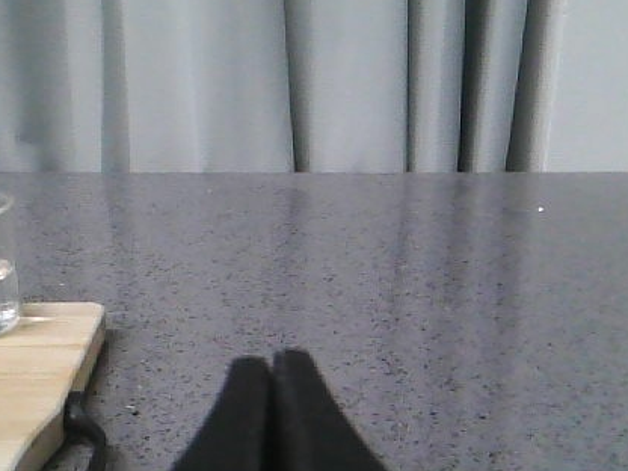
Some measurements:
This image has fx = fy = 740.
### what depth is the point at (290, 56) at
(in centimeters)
69.9 centimeters

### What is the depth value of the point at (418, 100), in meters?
0.708 meters

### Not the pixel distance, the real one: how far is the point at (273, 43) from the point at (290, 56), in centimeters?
2.6 centimeters

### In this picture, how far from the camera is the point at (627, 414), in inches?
13.1 inches

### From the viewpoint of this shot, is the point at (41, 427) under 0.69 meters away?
yep

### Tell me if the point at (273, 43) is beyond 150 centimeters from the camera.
nope

